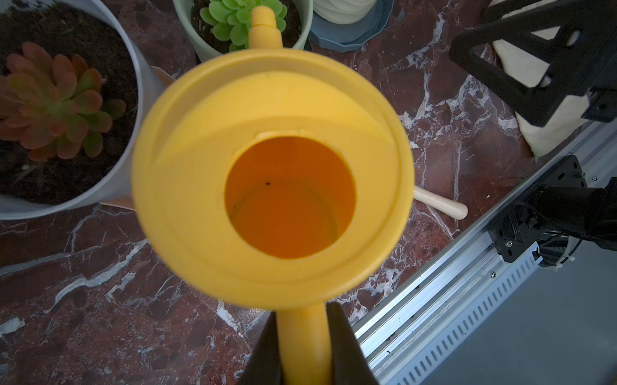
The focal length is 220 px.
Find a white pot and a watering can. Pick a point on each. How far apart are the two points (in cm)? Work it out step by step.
White pot: pixel (112, 186), depth: about 13.0 cm
Watering can: pixel (305, 116), depth: about 7.0 cm
Gap across the image: about 11.9 cm
Depth gap = 13.0 - 7.0 = 6.0 cm
Total distance = sqrt(gap across the image^2 + depth gap^2) = sqrt(11.9^2 + 6.0^2) = 13.3 cm
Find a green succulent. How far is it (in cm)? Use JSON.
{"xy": [226, 15], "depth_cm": 16.3}
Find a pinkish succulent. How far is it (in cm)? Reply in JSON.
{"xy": [56, 115], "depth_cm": 12.7}
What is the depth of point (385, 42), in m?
0.29
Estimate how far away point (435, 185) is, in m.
0.31
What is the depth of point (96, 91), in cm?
13.1
